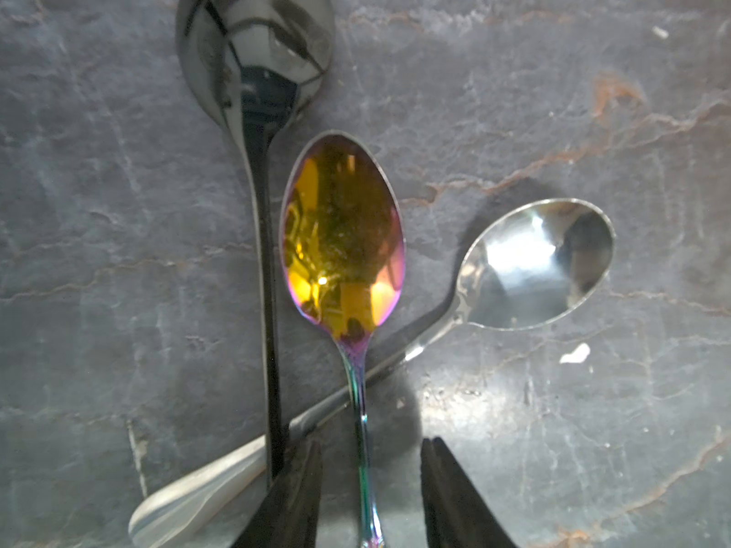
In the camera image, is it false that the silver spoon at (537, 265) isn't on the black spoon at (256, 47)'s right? Yes.
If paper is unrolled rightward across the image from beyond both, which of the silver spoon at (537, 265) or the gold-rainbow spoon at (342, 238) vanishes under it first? The gold-rainbow spoon.
